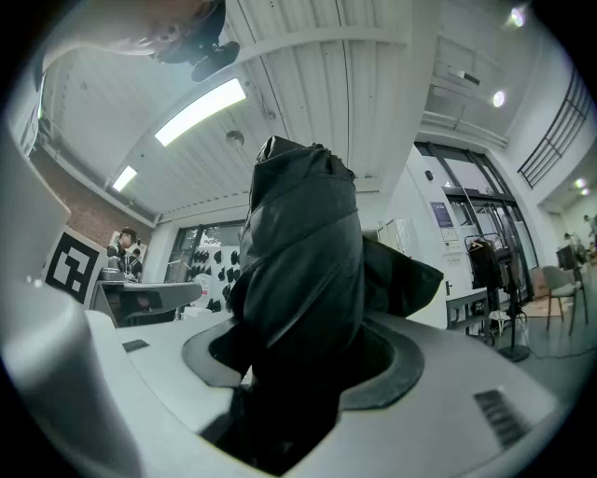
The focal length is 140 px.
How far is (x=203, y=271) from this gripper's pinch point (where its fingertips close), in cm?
329.4

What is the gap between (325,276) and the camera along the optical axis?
0.242ft

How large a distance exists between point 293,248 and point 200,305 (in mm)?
2977

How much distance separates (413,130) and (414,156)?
5.686 ft

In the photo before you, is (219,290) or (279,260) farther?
(219,290)

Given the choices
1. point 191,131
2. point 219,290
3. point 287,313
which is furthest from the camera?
point 219,290

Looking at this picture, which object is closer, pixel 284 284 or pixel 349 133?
pixel 284 284

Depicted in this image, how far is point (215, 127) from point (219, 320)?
2270 millimetres

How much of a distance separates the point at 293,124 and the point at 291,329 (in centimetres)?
194.9

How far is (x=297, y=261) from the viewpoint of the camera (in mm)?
74

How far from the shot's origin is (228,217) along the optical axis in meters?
2.901

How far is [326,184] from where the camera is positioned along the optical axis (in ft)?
0.281

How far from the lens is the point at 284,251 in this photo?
0.247ft

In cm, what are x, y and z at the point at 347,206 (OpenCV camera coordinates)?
(3.1, -2.0, 8.9)

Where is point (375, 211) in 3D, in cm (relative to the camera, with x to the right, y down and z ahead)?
(114.0, -39.6, 196.2)

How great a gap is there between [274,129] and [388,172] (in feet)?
5.306

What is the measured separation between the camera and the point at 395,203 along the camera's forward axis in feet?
6.309

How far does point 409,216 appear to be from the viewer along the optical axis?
178.4 cm

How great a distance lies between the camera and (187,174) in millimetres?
2108

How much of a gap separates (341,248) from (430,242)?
7.600 feet

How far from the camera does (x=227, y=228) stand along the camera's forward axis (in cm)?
295.9

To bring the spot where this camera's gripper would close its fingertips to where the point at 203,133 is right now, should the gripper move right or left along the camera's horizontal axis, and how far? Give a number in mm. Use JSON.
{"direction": "left", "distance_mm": 1332}

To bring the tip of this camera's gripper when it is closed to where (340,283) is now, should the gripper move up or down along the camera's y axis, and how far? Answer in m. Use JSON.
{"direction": "up", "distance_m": 0.027}

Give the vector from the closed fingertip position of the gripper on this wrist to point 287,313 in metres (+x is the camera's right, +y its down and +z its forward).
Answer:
(0.000, -0.012, -0.036)

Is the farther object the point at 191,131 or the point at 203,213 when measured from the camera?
the point at 203,213

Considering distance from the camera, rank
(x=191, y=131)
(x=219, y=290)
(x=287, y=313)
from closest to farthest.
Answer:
1. (x=287, y=313)
2. (x=191, y=131)
3. (x=219, y=290)

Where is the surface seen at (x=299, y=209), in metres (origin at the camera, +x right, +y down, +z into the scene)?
(0.000, -0.016, 0.080)
